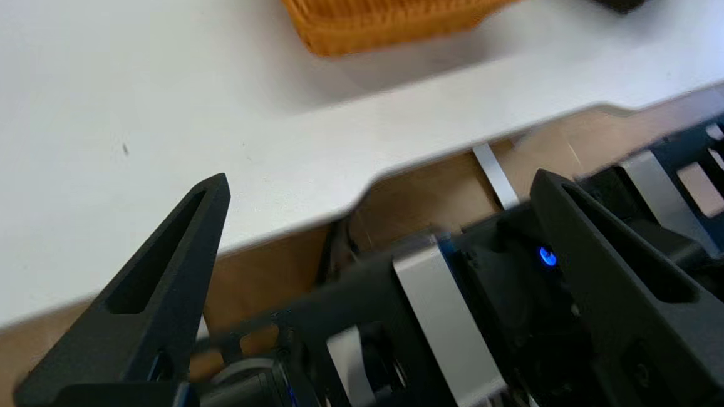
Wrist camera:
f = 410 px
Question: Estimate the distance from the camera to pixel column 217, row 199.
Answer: 10.9 centimetres

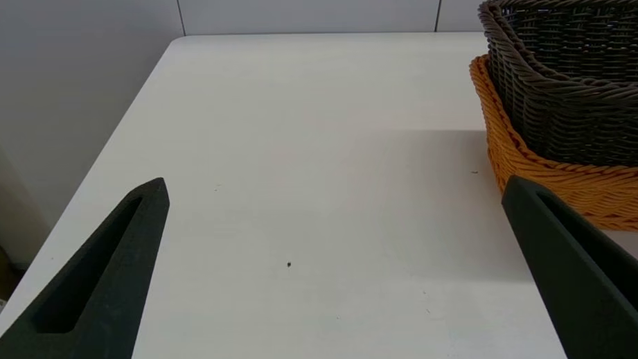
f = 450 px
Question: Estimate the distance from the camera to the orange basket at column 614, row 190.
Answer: 33.9 centimetres

